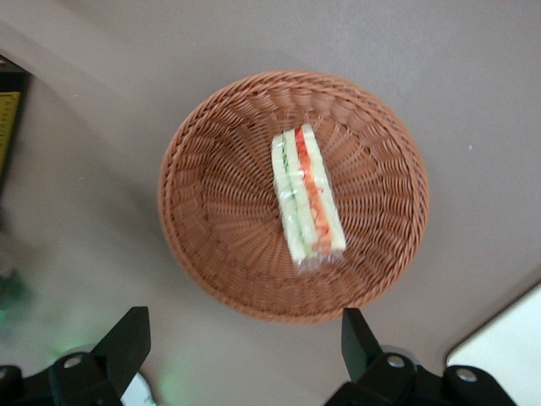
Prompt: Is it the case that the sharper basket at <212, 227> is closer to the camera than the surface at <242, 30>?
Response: No

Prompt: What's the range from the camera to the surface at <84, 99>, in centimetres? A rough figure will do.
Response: Approximately 39 cm

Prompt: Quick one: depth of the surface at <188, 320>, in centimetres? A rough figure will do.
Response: Approximately 50 cm

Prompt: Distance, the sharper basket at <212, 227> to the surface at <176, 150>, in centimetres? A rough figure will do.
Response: Approximately 12 cm

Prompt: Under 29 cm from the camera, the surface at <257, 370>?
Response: No

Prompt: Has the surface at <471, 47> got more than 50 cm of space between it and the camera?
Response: No

